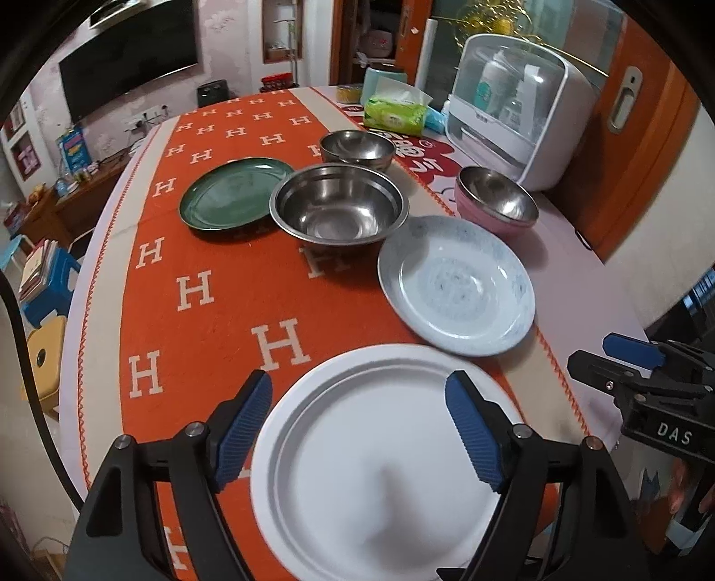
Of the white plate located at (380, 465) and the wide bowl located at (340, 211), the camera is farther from the wide bowl.
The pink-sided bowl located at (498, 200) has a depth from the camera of 33.7 cm.
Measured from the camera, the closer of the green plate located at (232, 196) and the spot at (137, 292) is the spot at (137, 292).
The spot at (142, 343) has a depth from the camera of 22.4 cm.
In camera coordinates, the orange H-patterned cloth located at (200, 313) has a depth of 25.0 cm.
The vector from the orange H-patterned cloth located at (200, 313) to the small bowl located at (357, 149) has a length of 31.9 cm.
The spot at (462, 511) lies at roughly 16.4 cm from the camera.
